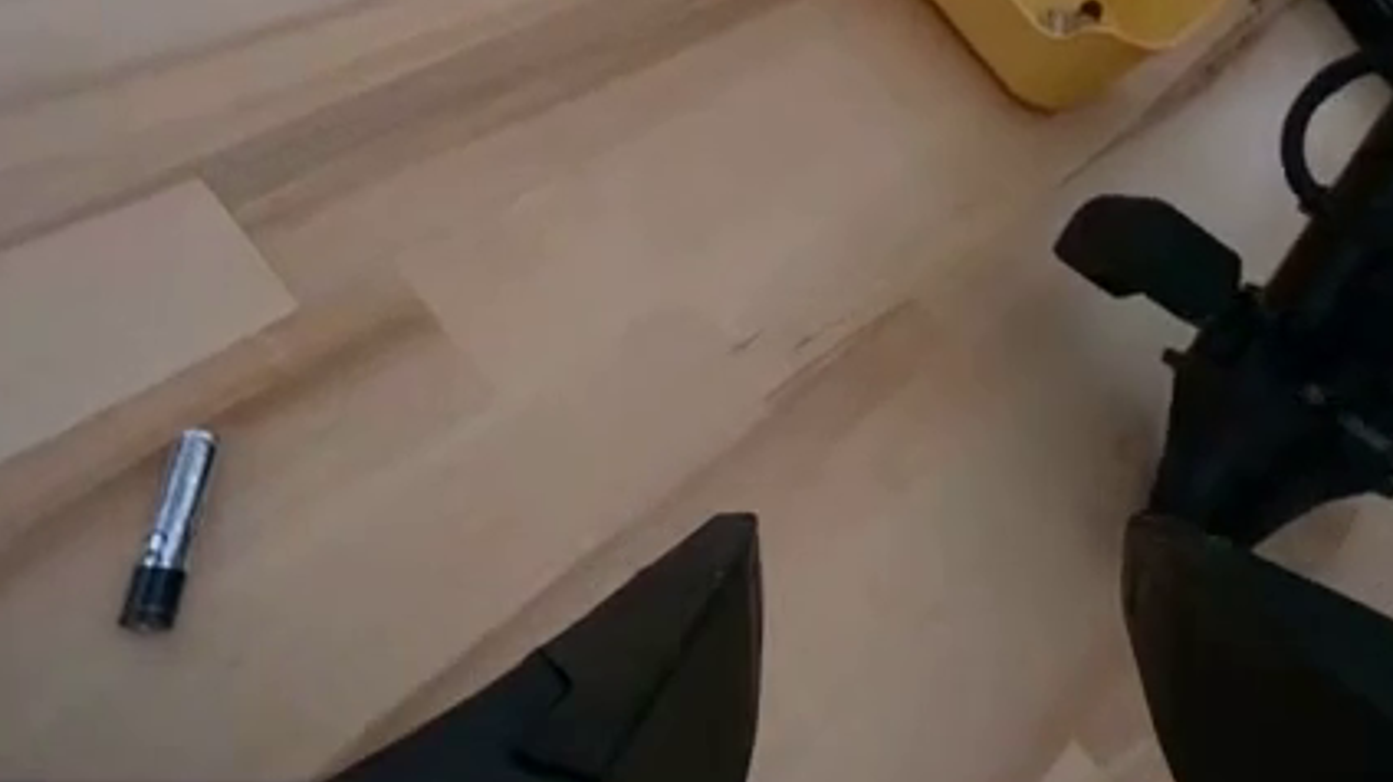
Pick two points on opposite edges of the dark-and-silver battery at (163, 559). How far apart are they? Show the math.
Actual span ≈ 4.5 cm
Edge pixels: (143, 633), (202, 427)
Span in the image = √((202 − 143)² + (633 − 427)²) = 214 px
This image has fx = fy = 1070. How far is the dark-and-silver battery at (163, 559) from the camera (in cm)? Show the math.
Distance from the camera = focal length × actual span ÷ span in the image = 1070 × 4.5 ÷ 214 = 22.5 cm
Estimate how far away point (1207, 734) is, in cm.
8.8
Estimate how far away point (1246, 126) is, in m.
0.499
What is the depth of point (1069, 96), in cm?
41.5
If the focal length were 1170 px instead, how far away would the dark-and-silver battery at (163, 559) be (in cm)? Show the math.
Distance from the camera = focal length × actual span ÷ span in the image = 1170 × 4.5 ÷ 214 = 24.6 cm
